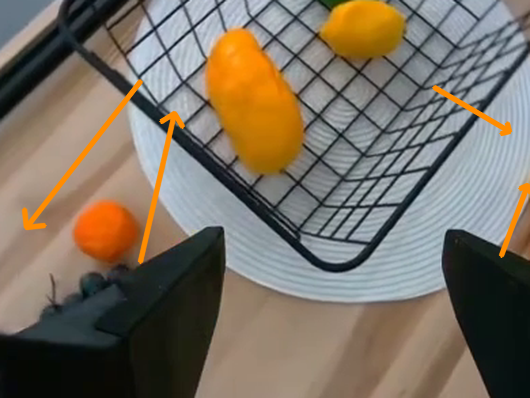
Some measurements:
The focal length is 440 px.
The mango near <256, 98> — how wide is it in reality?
Measured across, the mango near <256, 98> comes to 58 millimetres.
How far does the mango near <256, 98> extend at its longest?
Taking its longest dimension, the mango near <256, 98> measures about 111 millimetres.
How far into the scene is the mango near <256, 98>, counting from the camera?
Relative to the camera, the mango near <256, 98> sits at a depth of 318 millimetres.
